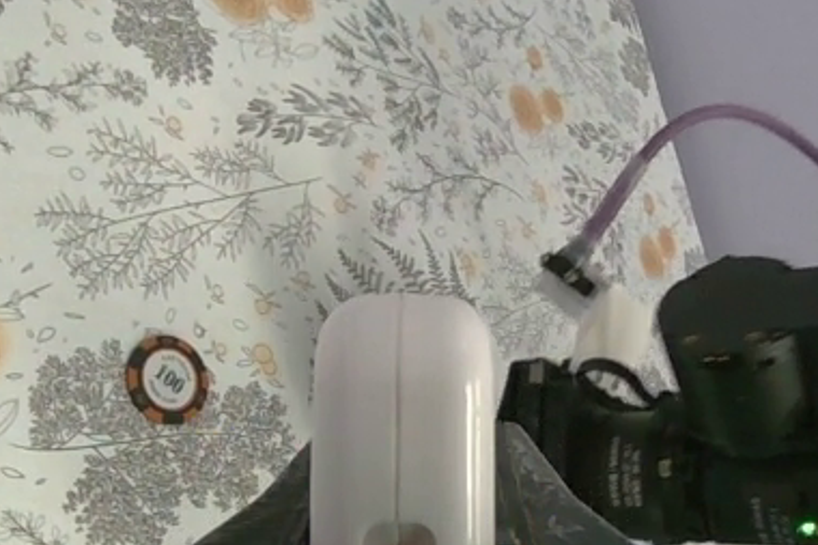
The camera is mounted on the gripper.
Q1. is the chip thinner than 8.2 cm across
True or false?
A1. True.

